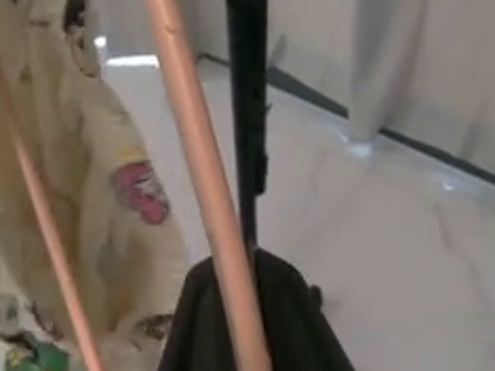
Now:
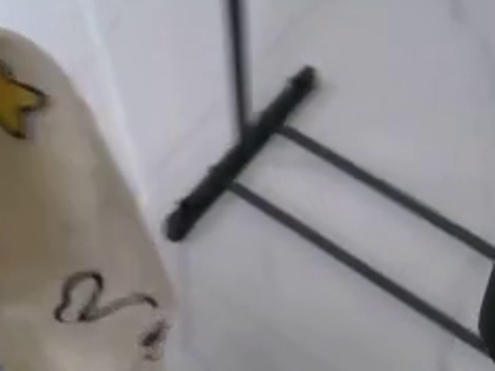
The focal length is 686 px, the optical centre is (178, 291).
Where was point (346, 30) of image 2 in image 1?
[348, 253]
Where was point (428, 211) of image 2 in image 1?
out of view
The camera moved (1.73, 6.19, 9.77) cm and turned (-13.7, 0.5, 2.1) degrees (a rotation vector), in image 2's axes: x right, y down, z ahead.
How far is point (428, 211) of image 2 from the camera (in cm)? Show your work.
Match in image 1: out of view, so can't triangulate
Estimated depth ~ 111.7 cm
